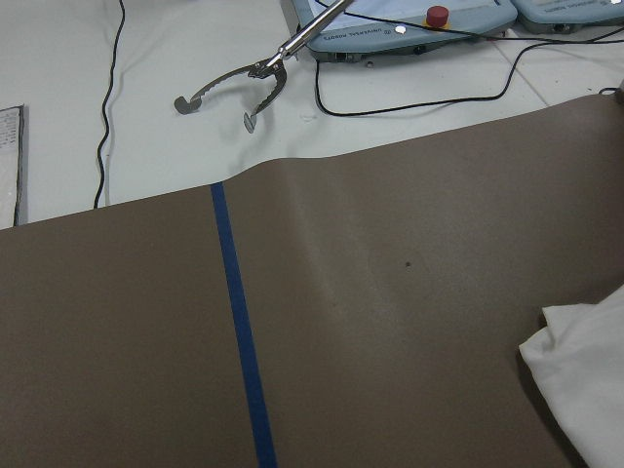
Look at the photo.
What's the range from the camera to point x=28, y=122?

588 millimeters.

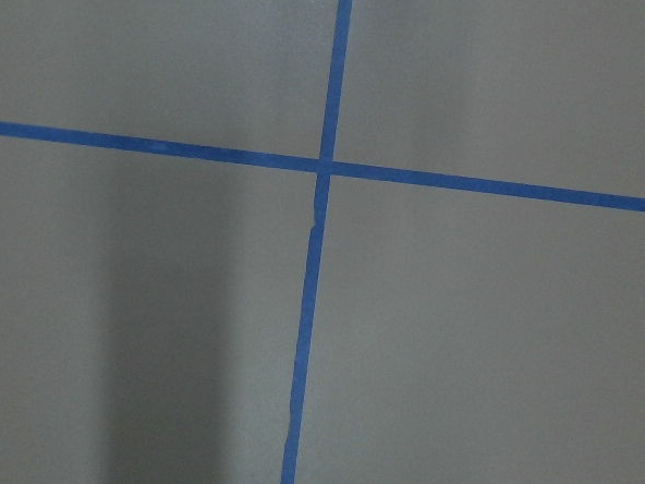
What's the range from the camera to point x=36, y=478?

366 millimeters.

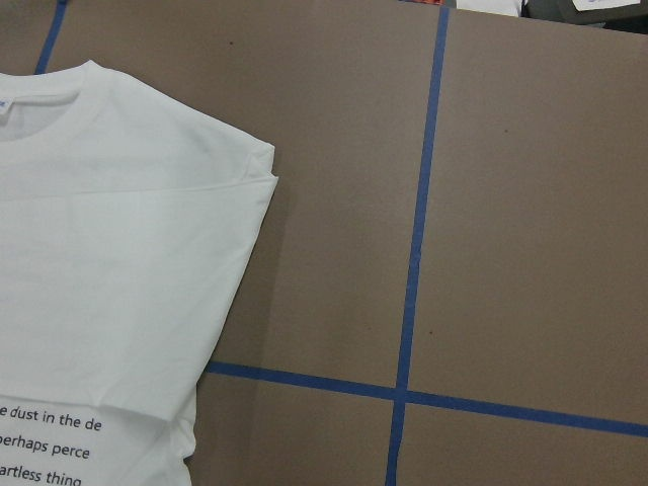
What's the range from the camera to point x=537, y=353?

414 millimeters.

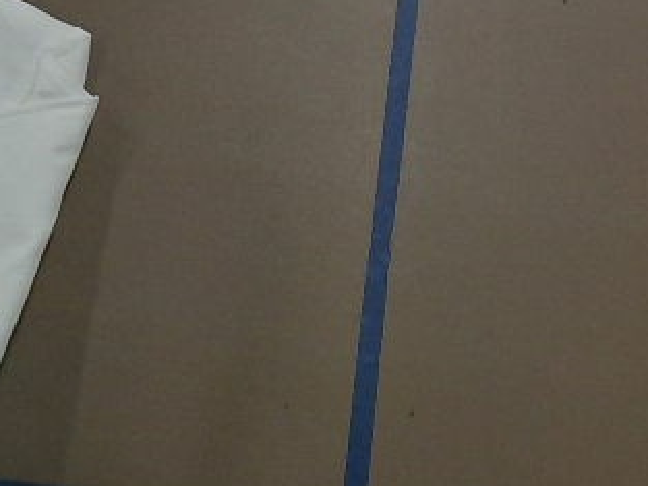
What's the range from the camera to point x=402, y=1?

472 millimeters.

